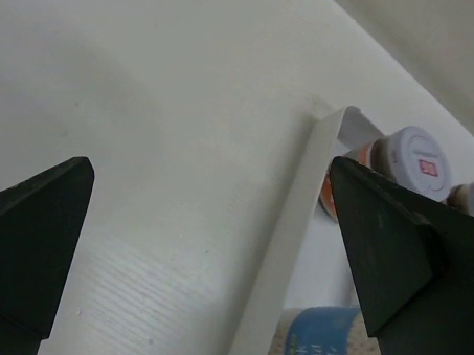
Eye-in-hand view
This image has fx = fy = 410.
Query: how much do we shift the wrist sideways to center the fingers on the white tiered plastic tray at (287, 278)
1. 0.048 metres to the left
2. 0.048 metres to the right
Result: 2
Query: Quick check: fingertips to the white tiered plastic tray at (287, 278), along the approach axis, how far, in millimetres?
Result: 10 millimetres
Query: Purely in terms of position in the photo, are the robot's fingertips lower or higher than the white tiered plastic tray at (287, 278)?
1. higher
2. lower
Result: 1
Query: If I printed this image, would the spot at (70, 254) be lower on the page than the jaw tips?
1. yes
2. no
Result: 1
